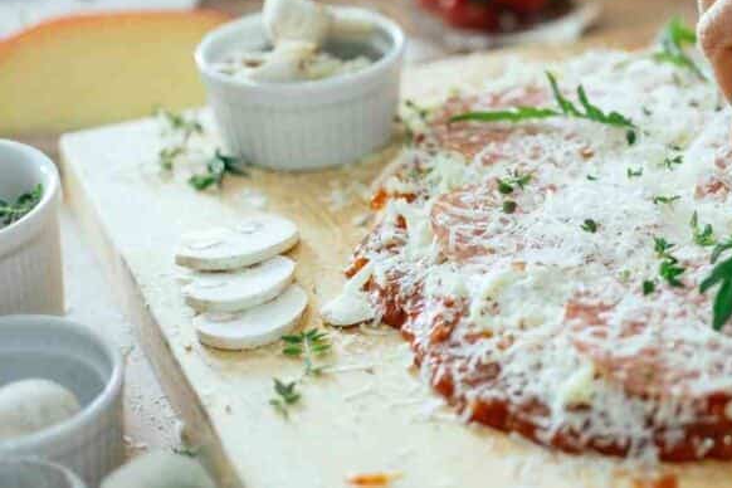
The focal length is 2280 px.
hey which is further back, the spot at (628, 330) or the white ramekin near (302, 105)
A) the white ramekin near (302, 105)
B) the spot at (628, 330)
A) the white ramekin near (302, 105)
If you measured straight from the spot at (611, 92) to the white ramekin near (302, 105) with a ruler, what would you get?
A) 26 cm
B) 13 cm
B) 13 cm
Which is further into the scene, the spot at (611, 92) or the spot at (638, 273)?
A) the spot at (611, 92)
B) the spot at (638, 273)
A) the spot at (611, 92)
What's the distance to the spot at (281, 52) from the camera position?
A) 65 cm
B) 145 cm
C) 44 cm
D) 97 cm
D) 97 cm
